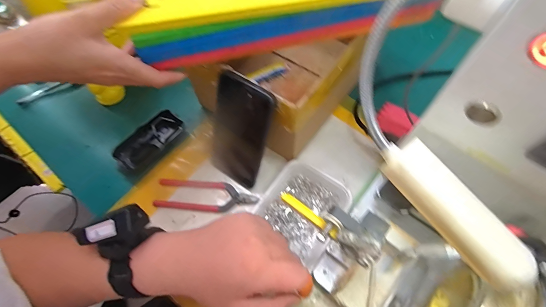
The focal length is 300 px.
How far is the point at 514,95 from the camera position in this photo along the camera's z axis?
18.2 cm

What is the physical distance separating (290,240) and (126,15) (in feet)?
1.044

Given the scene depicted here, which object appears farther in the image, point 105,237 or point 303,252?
point 303,252

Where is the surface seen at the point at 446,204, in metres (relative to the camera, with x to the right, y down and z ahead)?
(0.083, 0.024, 0.141)

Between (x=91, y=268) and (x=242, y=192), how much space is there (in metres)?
0.196

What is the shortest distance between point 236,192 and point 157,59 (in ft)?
0.665

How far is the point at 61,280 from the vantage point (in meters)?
0.310

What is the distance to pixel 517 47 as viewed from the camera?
0.161 m

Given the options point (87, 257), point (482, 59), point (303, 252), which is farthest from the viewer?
point (303, 252)

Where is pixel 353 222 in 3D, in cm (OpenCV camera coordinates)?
(7.6, 6.5, 27.9)

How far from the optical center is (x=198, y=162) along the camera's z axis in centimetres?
46.0

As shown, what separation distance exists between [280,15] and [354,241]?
0.235 metres

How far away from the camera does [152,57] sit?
310 mm

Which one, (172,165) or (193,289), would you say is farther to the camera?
(172,165)

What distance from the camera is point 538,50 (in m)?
0.155

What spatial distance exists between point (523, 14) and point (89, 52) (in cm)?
31.6

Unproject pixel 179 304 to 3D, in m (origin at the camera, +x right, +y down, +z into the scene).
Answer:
(-0.114, 0.186, 0.362)

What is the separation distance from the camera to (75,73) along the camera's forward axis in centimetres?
27.3

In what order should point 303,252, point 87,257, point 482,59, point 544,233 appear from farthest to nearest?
point 303,252 > point 87,257 > point 544,233 > point 482,59

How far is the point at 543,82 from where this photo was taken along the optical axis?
0.165m

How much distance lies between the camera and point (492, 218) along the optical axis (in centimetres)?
13.8

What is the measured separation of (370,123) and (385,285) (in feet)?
0.884

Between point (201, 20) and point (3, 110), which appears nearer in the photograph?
point (201, 20)
